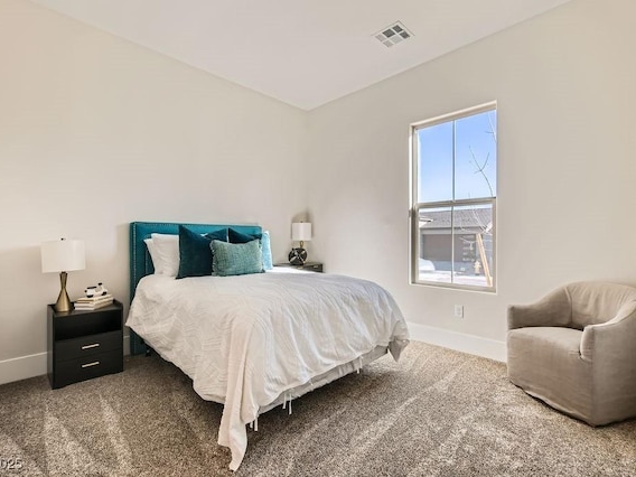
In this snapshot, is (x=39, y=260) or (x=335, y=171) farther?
(x=335, y=171)

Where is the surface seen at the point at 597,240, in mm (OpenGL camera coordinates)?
(2112, -12, -2470)

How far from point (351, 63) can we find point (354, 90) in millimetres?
632

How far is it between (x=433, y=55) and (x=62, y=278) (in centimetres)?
398

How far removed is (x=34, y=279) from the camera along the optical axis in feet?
8.61

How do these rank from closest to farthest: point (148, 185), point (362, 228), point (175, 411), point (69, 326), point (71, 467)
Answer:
point (71, 467) < point (175, 411) < point (69, 326) < point (148, 185) < point (362, 228)

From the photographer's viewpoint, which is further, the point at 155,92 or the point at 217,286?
the point at 155,92

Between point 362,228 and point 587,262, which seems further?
point 362,228

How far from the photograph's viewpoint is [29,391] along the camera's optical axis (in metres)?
2.34

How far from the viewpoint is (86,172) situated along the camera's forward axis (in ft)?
9.46

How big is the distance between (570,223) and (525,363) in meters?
1.18

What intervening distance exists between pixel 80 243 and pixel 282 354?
1916 mm

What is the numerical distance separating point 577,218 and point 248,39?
3.27 meters

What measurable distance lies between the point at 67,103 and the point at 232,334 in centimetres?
262

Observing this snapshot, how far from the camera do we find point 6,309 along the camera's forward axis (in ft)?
8.26

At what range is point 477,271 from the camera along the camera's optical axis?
3.23 meters

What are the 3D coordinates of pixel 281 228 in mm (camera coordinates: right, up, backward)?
(-511, 134, -4541)

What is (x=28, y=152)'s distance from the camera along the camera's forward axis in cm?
259

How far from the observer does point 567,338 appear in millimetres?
2142

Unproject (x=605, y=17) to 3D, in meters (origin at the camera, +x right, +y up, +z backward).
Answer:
(2.14, 1.65, -2.43)

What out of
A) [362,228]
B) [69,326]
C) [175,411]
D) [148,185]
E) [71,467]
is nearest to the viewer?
[71,467]

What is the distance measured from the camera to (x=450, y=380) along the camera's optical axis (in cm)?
257

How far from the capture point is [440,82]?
133 inches
